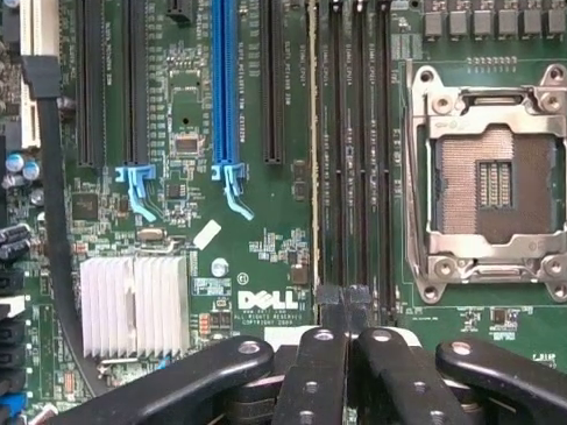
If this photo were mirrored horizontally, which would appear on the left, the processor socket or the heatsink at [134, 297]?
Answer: the processor socket
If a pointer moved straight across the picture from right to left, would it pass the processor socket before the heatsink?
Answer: yes
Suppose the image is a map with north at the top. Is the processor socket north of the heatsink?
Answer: yes
